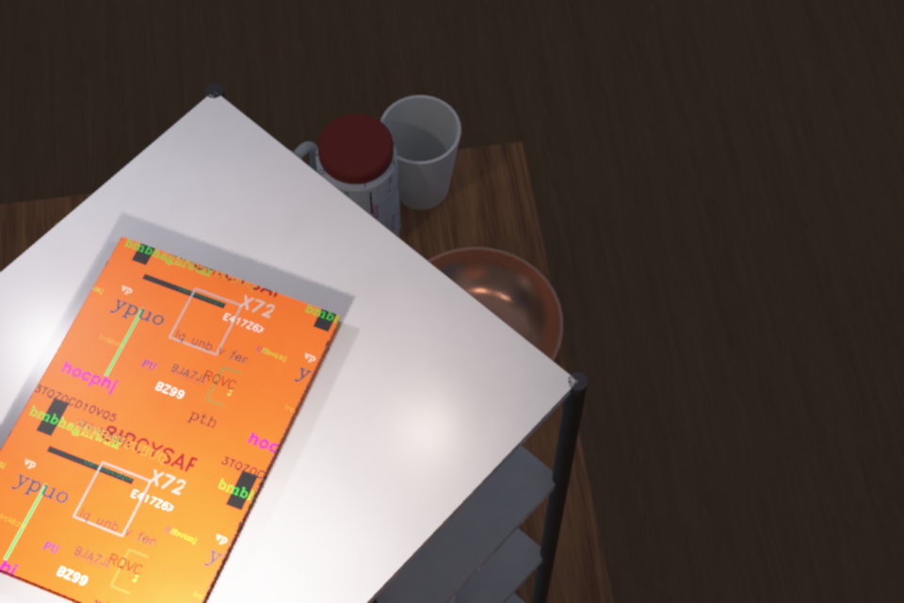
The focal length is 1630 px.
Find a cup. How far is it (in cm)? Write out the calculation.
Pixel: (423, 140)
Endpoints: (414, 95), (439, 202)
Apparent size = sqrt((439 - 414)**2 + (202 - 95)**2) = 110 px
Real size ~ 10.9 cm
Depth = focal length * real size / apparent size = 1630 * 10.9 / 110 = 161.5 cm
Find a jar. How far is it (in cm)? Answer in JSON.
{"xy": [363, 166], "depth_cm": 141.2}
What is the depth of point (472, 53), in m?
2.772
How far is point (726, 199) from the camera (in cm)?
264.0
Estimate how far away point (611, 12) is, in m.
2.812
